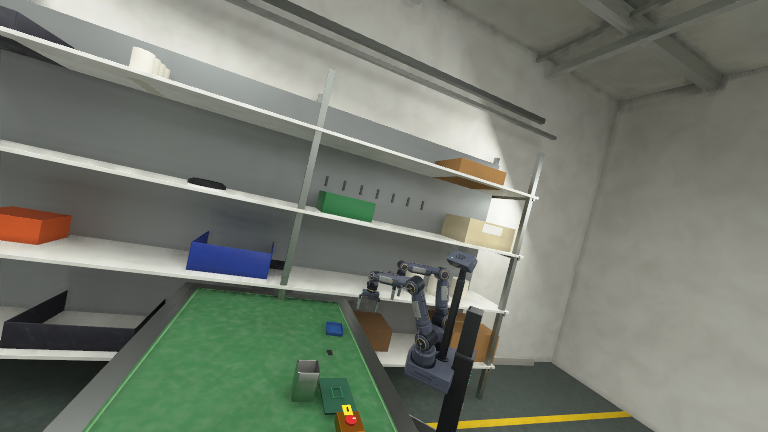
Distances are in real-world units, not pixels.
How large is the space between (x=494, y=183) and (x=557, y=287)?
2577mm

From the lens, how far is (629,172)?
3.930 m

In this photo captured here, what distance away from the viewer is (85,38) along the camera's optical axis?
2069 millimetres

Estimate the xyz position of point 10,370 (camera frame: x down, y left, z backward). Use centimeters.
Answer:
(109.3, 264.2, -200.3)

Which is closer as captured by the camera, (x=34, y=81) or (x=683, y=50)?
(x=34, y=81)

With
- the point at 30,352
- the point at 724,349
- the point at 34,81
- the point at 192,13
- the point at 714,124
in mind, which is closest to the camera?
the point at 30,352

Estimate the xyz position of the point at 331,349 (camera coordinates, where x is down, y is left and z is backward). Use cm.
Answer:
(78.1, 30.7, -165.6)

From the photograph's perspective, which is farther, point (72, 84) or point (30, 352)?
point (72, 84)

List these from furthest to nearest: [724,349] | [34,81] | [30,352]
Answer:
[724,349] → [34,81] → [30,352]

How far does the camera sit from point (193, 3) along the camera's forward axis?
7.829ft

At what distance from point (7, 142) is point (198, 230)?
1.218 metres

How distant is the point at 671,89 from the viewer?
3.682 m

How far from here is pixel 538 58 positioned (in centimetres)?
359.6

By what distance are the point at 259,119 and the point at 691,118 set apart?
4880 millimetres

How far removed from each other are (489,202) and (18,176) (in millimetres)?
4160

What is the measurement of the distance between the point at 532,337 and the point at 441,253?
2.224 meters

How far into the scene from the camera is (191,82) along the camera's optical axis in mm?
2312

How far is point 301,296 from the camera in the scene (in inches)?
93.21

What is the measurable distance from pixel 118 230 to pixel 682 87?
6.286m

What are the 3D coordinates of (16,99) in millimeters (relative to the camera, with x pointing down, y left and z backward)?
(-817, 2577, -1985)

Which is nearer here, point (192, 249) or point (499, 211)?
point (192, 249)

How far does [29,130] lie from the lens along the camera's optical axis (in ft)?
6.643

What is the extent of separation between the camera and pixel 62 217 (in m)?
2.004
